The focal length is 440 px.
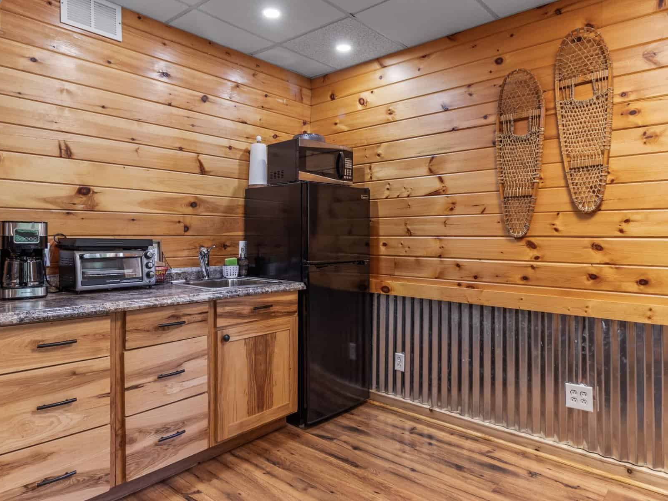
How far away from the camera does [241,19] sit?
2.66 meters

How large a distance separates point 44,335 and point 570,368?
2.49 metres

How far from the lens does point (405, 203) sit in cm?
309

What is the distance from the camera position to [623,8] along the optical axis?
221 cm

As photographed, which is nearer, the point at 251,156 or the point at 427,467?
the point at 427,467

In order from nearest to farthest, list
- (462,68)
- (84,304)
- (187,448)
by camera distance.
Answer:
(84,304), (187,448), (462,68)

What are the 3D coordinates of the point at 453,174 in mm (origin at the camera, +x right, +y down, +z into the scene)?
(764, -485, 2836)

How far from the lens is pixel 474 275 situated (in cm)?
276

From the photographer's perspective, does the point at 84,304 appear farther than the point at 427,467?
No

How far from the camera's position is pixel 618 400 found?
2232 mm

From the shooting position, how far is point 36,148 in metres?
2.24

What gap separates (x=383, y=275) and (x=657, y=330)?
1640 millimetres

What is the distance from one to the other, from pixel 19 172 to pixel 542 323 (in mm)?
2855

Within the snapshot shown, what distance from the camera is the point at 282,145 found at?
9.77 feet

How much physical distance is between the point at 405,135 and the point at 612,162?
50.4 inches

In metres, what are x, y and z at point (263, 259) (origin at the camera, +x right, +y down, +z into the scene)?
(-0.49, 0.06, 3.06)

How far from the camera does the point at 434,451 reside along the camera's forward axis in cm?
249

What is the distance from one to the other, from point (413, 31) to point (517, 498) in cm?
266

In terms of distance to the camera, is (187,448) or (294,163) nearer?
(187,448)

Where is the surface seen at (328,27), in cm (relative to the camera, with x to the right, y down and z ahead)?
(-3, -139, 276)

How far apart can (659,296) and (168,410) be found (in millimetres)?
2410

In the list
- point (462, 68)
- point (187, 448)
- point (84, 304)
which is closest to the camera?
point (84, 304)

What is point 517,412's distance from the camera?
2.58 meters
